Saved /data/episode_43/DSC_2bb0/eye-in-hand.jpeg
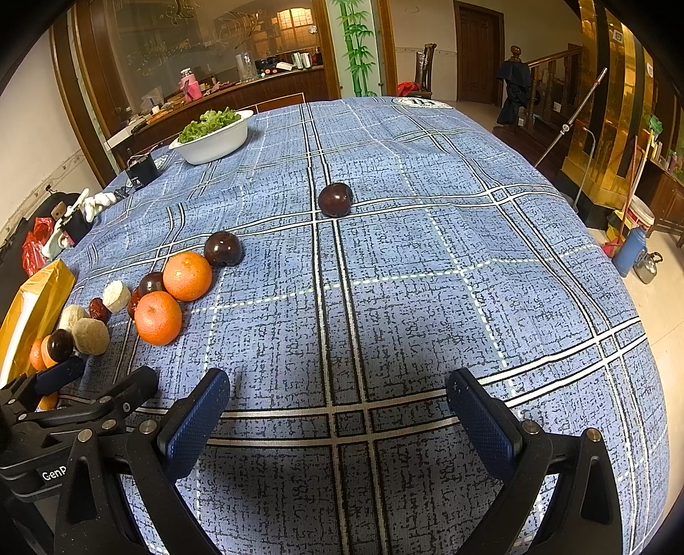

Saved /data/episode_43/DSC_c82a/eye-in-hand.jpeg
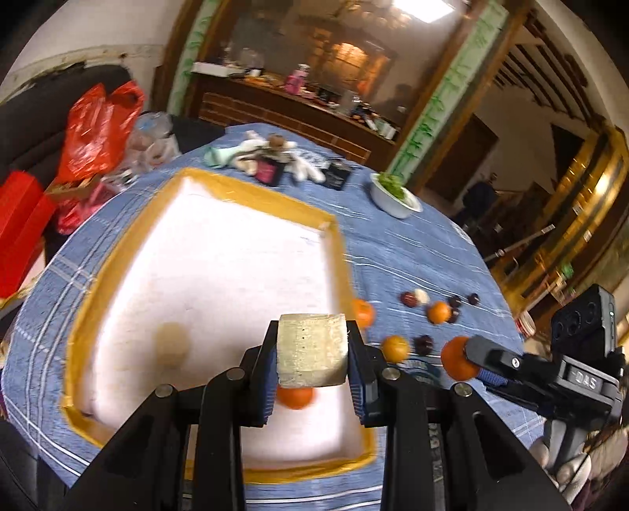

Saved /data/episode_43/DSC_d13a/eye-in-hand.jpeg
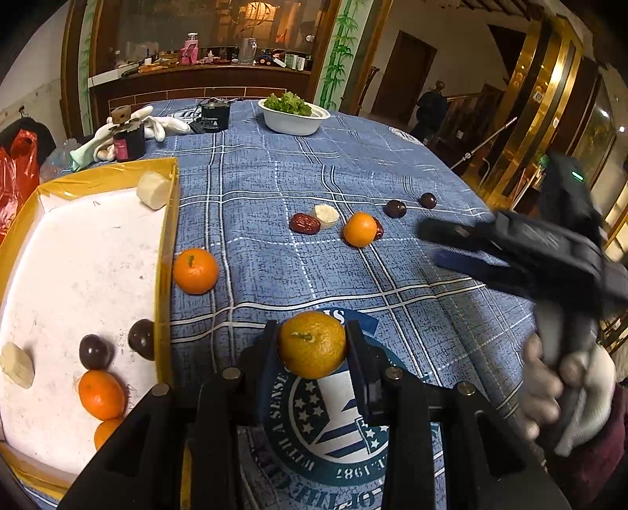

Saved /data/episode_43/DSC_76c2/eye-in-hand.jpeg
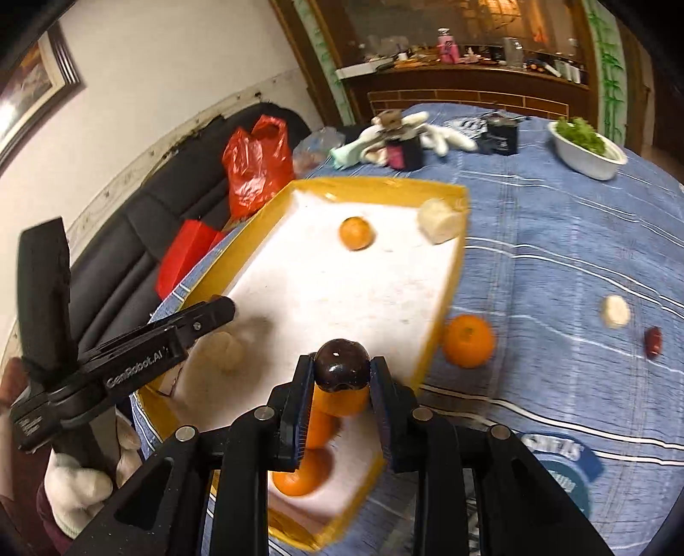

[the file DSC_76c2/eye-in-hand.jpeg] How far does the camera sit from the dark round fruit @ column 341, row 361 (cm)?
That's 11.5 centimeters.
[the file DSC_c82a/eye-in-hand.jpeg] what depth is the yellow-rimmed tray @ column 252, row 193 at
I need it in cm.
Looks like 32.1 centimeters.
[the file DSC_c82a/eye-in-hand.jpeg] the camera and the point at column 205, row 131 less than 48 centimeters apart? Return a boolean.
false
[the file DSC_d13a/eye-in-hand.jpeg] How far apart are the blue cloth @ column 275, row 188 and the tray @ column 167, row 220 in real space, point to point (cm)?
Straight line: 15.2 centimeters.
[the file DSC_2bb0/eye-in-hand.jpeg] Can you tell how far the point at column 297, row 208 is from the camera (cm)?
It's 21.7 centimeters away.
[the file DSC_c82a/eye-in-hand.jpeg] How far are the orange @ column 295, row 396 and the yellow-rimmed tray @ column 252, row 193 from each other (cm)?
approx 26.4 centimeters
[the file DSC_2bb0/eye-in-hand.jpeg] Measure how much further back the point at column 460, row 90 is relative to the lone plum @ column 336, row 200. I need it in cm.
by 276.1 centimeters
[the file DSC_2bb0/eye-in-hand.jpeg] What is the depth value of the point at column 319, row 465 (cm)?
9.7 centimeters.
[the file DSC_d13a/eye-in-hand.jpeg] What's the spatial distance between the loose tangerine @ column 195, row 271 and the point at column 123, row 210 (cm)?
About 15.3 centimeters apart.
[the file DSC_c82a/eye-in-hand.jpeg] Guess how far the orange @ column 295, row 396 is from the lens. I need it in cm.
Roughly 16.7 centimeters.
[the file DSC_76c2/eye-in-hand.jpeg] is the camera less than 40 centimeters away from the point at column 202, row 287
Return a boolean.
true
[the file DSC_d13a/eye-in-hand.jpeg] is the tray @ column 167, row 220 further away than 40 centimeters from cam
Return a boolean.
false
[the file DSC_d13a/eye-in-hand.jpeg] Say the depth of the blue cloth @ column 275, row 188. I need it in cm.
29.0 centimeters from the camera.
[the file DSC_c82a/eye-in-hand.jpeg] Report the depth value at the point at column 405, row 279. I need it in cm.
Roughly 39.7 centimeters from the viewpoint.
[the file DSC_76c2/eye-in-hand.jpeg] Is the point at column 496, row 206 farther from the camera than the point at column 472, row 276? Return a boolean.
true
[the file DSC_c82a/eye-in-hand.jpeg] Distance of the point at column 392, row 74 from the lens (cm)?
103.1 centimeters, roughly.
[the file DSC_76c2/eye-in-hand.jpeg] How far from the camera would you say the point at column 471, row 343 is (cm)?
15.0 centimeters from the camera.
